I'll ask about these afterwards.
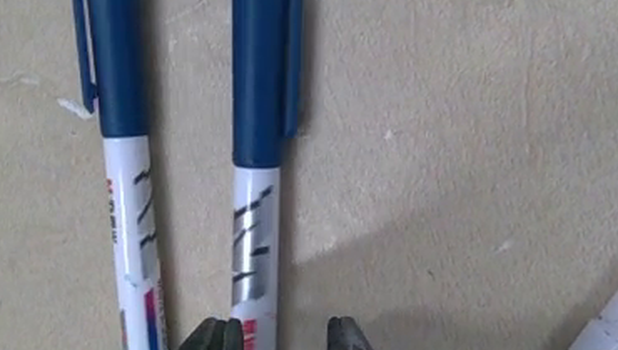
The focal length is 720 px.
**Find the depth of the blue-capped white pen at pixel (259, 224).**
roughly 0.158 meters

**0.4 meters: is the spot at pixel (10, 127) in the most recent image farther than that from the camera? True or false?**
false

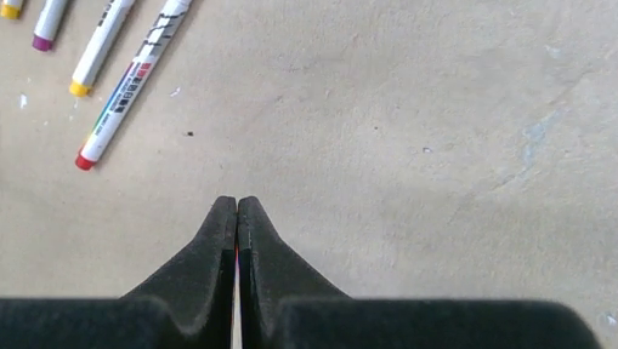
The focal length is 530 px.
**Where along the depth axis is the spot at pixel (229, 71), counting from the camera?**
roughly 0.230 meters

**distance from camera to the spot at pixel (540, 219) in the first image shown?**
roughly 0.146 meters

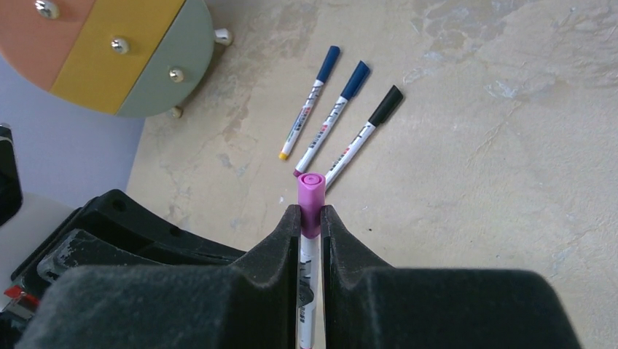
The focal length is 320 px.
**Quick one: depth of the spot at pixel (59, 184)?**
roughly 0.559 meters

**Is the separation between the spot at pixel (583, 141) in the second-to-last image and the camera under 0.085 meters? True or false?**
false

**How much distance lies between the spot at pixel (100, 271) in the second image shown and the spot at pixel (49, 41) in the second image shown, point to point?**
roughly 0.126 meters

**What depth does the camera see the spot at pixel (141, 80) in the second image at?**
roughly 0.242 meters

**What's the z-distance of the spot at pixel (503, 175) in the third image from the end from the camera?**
roughly 0.147 meters

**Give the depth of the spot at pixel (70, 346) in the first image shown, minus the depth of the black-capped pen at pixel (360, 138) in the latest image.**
-0.124 meters

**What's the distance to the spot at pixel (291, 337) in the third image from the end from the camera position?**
roughly 0.166 meters

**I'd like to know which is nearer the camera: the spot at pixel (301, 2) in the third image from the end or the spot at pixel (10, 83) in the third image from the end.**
the spot at pixel (301, 2) in the third image from the end

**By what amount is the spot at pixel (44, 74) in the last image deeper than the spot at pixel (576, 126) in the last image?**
roughly 0.169 meters

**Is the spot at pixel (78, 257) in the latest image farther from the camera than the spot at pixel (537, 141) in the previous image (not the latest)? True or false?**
false

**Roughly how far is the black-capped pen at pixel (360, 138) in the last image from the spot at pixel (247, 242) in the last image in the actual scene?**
roughly 0.190 meters

